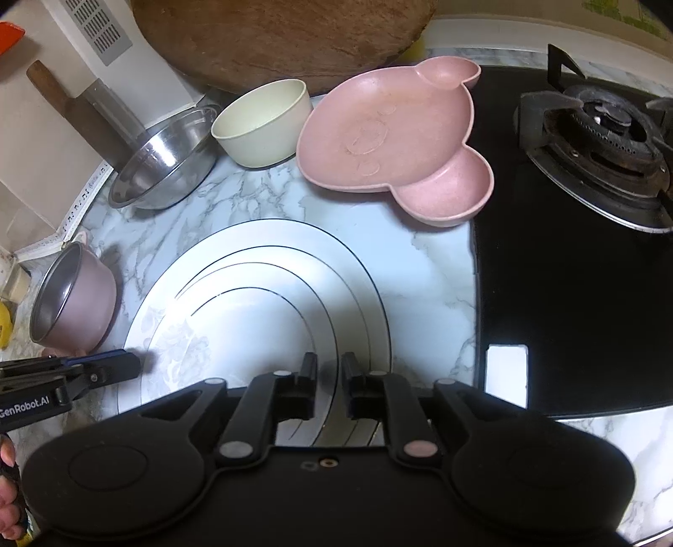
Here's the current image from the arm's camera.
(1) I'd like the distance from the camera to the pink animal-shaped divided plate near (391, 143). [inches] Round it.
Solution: The depth is 11 in.
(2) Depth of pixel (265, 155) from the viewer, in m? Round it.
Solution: Pixel (265, 155) sits about 0.30 m away.
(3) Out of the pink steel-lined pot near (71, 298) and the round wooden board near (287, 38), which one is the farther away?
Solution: The round wooden board.
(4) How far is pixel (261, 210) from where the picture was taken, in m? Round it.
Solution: 0.29 m.
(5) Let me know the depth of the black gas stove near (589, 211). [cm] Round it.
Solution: It's 18 cm away.
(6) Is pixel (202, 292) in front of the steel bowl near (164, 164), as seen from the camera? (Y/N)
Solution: Y
